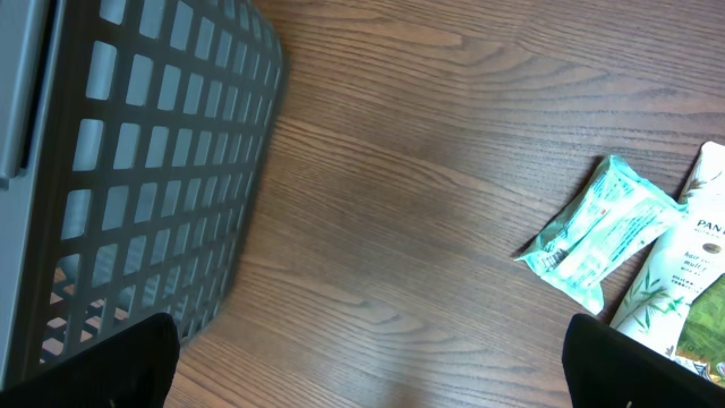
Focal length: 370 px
For the fingers to point right at the green packet at <700, 345>, the wrist-cam view says move down.
The Euclidean distance from the gripper fingertips to the grey plastic lattice basket at <154, 85> is 7 inches.
Measured from the fingertips, the teal packet at <623, 211> is 12 inches away.
